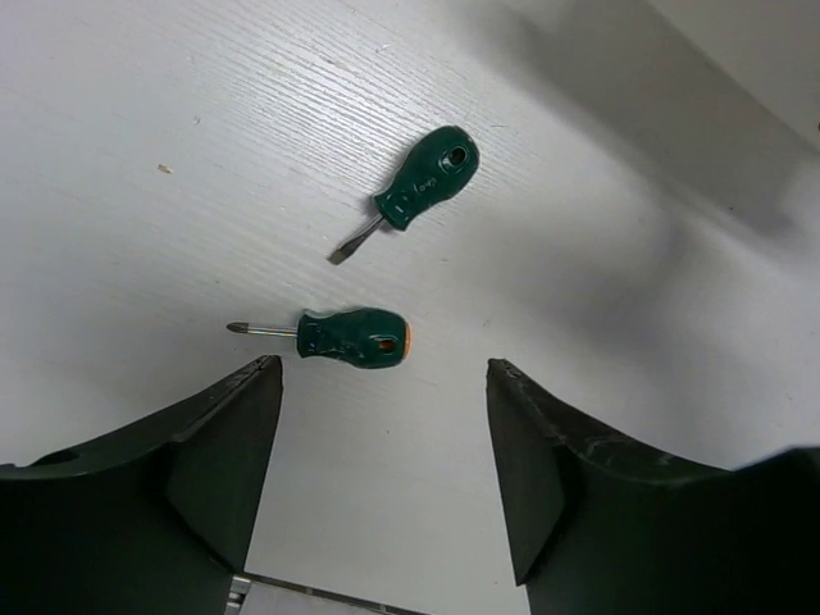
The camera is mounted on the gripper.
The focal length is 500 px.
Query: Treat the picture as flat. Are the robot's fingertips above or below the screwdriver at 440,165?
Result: In the picture, the robot's fingertips are below the screwdriver at 440,165.
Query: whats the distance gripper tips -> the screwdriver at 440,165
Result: About 143 millimetres from the screwdriver at 440,165.
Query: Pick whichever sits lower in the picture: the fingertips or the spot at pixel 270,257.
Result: In the picture, the fingertips appear lower than the spot at pixel 270,257.
